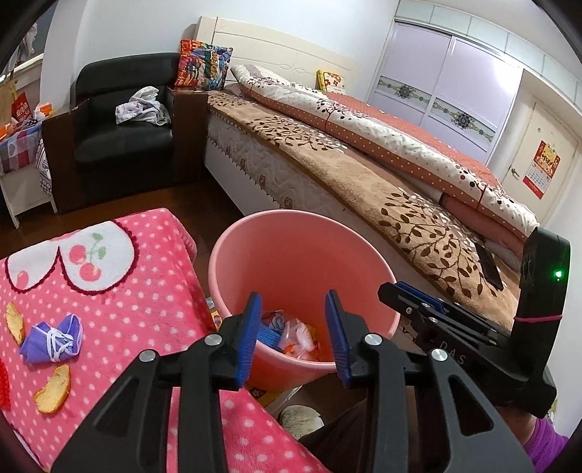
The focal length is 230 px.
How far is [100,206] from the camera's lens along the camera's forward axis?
0.879 metres

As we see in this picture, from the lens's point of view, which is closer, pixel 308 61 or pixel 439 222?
pixel 439 222

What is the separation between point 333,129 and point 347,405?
0.971 m

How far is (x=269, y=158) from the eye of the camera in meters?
0.722

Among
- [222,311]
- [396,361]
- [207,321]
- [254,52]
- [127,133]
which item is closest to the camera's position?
[396,361]

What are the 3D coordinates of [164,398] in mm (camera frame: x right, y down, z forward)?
(-45, 57, 55)

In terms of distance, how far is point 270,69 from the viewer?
149.3 cm

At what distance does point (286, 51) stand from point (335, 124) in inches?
54.14

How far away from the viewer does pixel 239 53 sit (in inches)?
49.32

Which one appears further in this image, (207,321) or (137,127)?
(137,127)

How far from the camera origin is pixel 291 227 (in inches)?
12.80

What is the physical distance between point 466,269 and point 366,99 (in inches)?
114.80

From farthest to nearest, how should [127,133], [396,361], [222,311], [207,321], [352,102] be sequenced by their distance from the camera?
[352,102] → [127,133] → [207,321] → [222,311] → [396,361]

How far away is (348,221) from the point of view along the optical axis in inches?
21.35

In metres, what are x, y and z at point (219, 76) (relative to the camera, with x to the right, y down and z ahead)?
(-0.496, -1.105, 1.215)

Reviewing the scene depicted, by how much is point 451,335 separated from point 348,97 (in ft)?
7.110

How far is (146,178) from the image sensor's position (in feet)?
3.235

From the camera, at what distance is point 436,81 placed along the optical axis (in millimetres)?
1745

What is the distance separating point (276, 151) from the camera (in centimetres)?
67.3

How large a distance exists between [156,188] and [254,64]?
1.225 meters

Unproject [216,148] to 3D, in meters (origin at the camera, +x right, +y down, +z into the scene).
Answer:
(-0.377, -0.447, 1.037)

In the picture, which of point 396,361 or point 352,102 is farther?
point 352,102

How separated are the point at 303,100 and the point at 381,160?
0.467m
